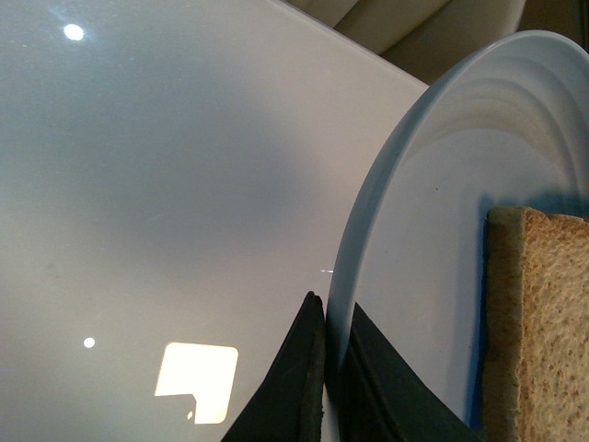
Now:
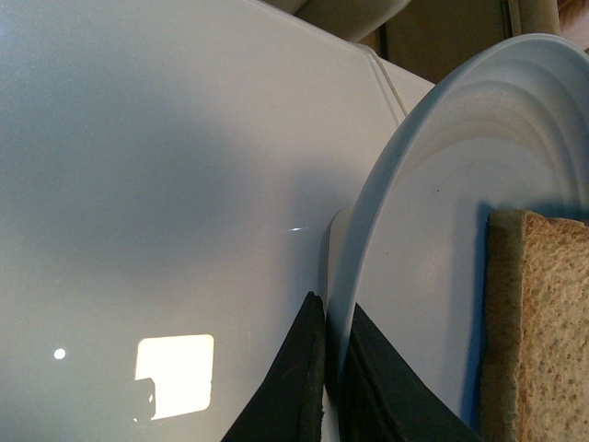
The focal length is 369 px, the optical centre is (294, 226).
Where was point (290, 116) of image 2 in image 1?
[371, 161]
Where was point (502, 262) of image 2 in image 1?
moved
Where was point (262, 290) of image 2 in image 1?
hidden
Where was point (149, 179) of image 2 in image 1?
[237, 214]
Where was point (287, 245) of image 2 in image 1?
hidden
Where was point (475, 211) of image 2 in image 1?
moved
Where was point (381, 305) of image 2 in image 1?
moved
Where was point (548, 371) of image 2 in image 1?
moved
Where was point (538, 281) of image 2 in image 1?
moved
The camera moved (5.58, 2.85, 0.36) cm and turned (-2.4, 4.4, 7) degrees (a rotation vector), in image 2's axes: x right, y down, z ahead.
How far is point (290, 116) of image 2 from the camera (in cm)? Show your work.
Same point in image 1: (371, 161)
Lens distortion: small
Without the rotation = (371, 161) rotated by (2.4, -4.4, -7) degrees = (333, 139)
Parallax in x = 333 - 290 = 43 px
Pixels from centre = 333 - 294 = 39 px
Depth = (focal length · move right - pixels from centre · move ahead) / parallax = (369 · 5.58 - 39 · 0.36) / 43 = (2059.02 - 14.04) / 43 = 2044.98 / 43 = 47.6 cm
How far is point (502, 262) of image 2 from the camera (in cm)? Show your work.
Same point in image 1: it moved, so can't triangulate
Depth by eye ≈ 14.4 cm
